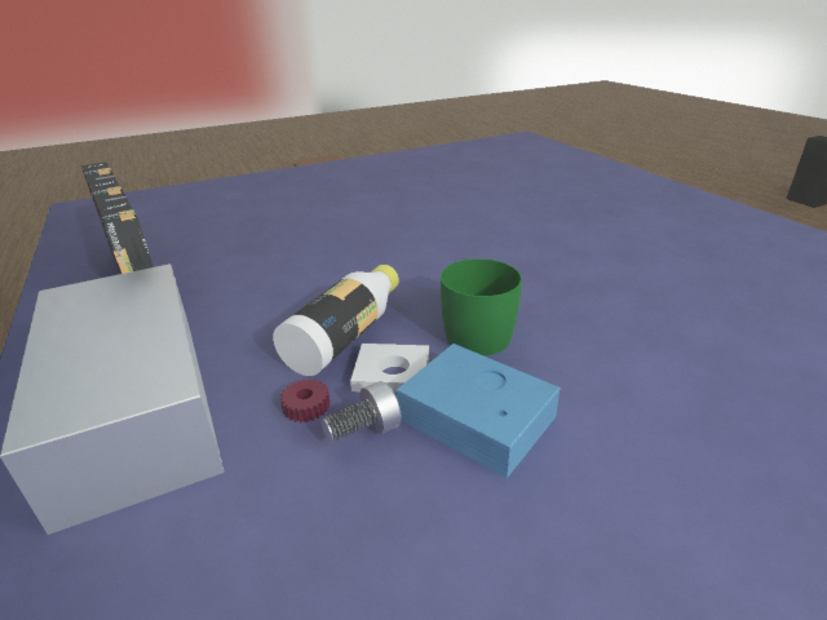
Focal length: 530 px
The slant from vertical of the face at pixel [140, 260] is 0°.
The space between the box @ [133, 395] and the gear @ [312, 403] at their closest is 0.054 metres.
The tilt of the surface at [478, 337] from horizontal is 83°.
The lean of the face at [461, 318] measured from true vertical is 3°.
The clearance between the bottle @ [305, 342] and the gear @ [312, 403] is 0.013 metres.
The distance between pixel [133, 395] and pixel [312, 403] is 0.130 metres.
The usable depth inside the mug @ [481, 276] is 0.064 metres.
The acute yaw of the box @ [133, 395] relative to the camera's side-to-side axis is 64°.
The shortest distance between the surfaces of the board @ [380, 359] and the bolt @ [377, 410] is 0.020 metres.
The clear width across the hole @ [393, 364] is 0.027 metres.
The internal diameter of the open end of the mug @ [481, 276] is 0.072 metres.
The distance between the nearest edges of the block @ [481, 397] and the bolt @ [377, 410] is 0.005 metres.
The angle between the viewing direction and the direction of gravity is 58°.
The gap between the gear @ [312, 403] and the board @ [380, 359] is 0.020 metres.
